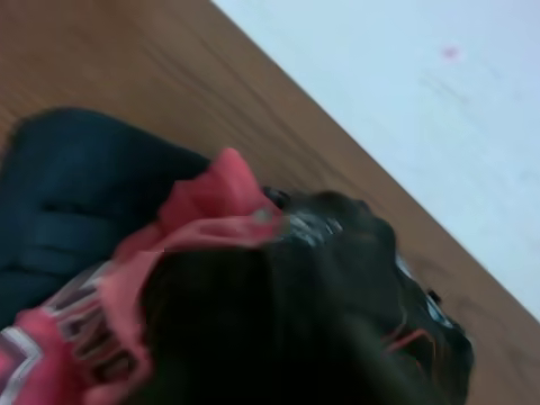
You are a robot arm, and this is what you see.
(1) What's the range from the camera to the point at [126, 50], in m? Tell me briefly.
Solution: The point at [126, 50] sits 0.396 m from the camera.
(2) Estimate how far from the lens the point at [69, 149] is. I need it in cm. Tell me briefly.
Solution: The point at [69, 149] appears at a camera distance of 23.9 cm.
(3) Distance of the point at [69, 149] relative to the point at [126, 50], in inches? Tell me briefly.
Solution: Taking depth into account, the point at [126, 50] and the point at [69, 149] are 8.1 in apart.
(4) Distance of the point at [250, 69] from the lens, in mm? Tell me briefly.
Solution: The range from the camera to the point at [250, 69] is 487 mm.
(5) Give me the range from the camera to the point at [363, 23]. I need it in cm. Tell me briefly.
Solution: The depth of the point at [363, 23] is 42.0 cm.
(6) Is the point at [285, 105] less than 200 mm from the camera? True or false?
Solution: false
